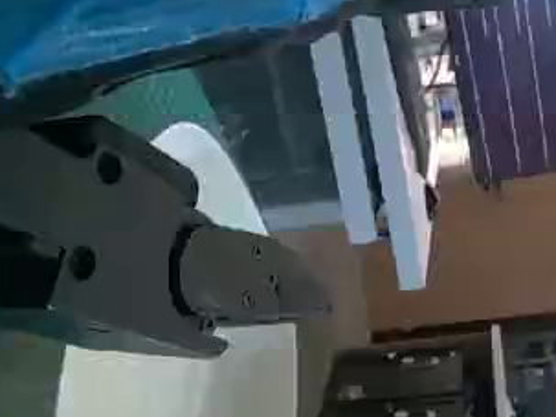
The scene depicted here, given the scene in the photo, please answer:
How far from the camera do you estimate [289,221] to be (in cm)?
178.0

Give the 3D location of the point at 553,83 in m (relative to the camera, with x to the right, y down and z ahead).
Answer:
(0.590, -0.269, 1.474)

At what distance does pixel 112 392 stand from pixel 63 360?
0.382ft

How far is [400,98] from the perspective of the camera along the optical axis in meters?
1.463

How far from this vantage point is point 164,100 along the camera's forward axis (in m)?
0.471

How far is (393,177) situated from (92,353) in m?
1.124

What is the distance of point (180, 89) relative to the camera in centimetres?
50.2

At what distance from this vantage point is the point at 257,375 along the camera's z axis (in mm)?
470

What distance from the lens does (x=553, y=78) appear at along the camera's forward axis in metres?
1.470

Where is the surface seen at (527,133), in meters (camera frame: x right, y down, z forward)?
(0.554, -0.167, 1.539)

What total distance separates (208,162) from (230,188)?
29 millimetres

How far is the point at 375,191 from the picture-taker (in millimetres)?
1477

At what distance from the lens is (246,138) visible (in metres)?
1.749

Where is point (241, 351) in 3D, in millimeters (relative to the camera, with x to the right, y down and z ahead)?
(-22, 91, 475)

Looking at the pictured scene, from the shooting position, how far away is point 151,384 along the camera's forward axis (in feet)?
1.321
